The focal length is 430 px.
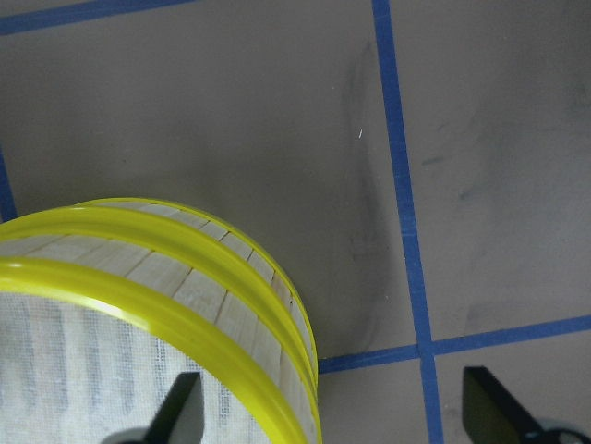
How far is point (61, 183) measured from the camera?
260 mm

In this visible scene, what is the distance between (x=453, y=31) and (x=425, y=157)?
2.94 inches

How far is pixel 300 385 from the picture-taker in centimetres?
17.6

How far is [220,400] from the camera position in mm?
180

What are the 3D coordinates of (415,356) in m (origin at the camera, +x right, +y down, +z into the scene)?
(0.074, 0.090, 0.279)

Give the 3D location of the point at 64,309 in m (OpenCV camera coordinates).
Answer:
(-0.095, 0.036, 0.171)

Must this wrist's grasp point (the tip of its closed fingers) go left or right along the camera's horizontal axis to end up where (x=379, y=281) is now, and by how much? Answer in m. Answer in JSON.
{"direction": "right", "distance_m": 0.039}

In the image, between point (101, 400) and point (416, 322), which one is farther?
point (416, 322)

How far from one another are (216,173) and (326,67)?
91mm

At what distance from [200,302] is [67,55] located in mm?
188

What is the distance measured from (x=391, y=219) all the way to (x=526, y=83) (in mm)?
114

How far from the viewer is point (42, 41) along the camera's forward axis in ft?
0.81

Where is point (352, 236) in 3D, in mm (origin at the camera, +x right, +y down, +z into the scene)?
(32, 11, 267)

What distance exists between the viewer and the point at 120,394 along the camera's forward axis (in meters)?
0.18

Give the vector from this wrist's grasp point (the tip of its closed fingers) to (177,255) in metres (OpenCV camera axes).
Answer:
(-0.061, -0.045, 0.016)

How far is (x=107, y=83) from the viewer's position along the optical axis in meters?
0.25

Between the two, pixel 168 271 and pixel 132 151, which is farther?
pixel 132 151

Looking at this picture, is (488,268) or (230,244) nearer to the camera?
(230,244)

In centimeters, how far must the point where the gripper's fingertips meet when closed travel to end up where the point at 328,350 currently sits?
12.0

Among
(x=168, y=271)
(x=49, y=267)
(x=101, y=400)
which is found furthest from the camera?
(x=101, y=400)

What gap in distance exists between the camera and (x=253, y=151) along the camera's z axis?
25.9cm

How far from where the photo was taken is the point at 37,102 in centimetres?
25.3

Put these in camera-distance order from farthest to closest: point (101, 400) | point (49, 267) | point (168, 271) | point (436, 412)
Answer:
point (436, 412)
point (101, 400)
point (168, 271)
point (49, 267)

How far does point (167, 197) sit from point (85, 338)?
0.11 meters

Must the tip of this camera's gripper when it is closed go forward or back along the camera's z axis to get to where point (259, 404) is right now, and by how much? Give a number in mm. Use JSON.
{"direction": "back", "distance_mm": 19}

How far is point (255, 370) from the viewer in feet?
0.48
